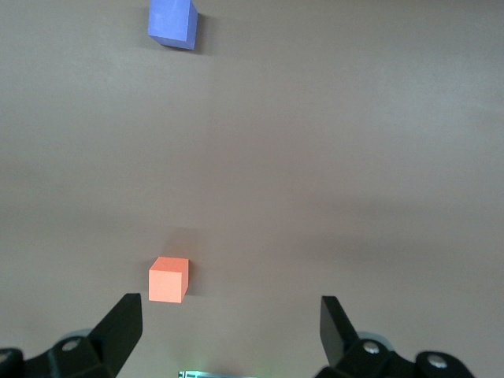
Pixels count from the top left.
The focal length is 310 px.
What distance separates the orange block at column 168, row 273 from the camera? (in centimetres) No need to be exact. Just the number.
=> 56
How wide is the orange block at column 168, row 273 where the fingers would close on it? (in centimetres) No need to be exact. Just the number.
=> 7
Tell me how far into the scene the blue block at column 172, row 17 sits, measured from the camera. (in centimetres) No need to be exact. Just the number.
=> 46
